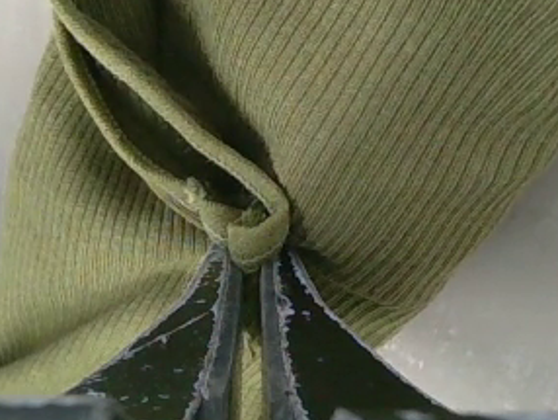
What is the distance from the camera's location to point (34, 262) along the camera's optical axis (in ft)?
0.523

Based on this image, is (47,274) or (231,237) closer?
(231,237)

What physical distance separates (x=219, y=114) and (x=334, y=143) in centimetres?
2.3

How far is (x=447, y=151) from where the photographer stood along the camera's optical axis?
0.111 m

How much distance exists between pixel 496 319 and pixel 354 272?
0.032m

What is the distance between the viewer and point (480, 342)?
5.60 inches

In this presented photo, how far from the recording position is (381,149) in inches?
4.39

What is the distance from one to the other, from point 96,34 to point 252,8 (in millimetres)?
29

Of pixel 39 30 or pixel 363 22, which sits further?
pixel 39 30

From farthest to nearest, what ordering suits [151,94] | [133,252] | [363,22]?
[133,252] → [151,94] → [363,22]

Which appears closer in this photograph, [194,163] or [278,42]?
[278,42]

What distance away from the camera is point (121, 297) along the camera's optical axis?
15.3 centimetres

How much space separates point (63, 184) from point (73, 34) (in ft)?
0.104

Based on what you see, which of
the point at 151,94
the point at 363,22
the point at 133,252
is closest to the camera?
the point at 363,22

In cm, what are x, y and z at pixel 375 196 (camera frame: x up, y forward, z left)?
(0.2, 11.6, -1.5)

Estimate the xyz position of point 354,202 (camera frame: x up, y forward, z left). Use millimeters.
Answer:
(1, 117, -11)

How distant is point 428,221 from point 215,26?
4.4cm

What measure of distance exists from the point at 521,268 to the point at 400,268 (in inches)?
0.94

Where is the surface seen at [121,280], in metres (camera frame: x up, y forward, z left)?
(-0.013, 0.150, 0.031)

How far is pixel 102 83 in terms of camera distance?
0.444ft

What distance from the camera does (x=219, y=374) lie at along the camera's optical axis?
0.086 meters

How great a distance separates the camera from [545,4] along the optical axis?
9.2cm

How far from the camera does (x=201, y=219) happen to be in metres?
0.133
